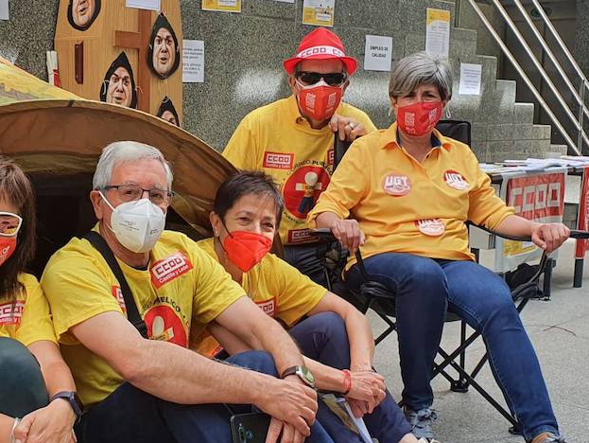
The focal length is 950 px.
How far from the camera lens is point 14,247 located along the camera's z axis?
2.44 metres

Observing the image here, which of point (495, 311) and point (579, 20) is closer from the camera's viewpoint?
point (495, 311)

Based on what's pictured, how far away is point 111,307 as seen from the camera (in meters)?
2.48

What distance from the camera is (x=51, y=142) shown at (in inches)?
106

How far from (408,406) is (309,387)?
1.16 meters

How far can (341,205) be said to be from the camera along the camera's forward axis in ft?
12.6

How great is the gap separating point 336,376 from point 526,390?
0.84 m

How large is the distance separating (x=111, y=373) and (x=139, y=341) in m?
0.27

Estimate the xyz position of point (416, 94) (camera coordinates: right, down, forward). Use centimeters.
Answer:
(47, -49, 379)

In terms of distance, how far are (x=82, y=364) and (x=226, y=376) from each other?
482mm

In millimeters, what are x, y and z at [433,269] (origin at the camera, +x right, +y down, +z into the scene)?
(496, 174, 3493)

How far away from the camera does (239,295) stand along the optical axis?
2.90 meters

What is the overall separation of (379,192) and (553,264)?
3094mm

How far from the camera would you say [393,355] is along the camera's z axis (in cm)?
510

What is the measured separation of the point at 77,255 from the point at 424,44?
557 cm

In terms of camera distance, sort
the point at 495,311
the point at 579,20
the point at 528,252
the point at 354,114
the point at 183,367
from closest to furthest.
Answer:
the point at 183,367, the point at 495,311, the point at 354,114, the point at 528,252, the point at 579,20

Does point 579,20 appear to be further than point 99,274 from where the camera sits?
Yes

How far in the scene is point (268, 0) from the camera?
6.15 metres

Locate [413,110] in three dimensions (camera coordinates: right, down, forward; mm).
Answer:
(459, -431, 3786)

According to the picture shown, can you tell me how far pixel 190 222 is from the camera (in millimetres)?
3230

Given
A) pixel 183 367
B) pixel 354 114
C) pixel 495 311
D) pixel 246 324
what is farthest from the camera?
pixel 354 114

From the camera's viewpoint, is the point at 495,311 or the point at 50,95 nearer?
the point at 50,95

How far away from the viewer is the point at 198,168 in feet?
10.3
